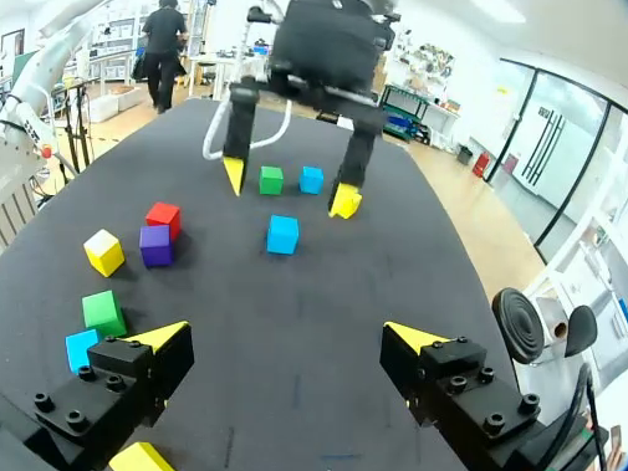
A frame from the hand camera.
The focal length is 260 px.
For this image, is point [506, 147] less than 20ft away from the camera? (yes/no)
Yes.

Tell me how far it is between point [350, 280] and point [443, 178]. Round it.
11ft.

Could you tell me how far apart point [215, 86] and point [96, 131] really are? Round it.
5ft.

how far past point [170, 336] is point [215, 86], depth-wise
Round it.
8ft.

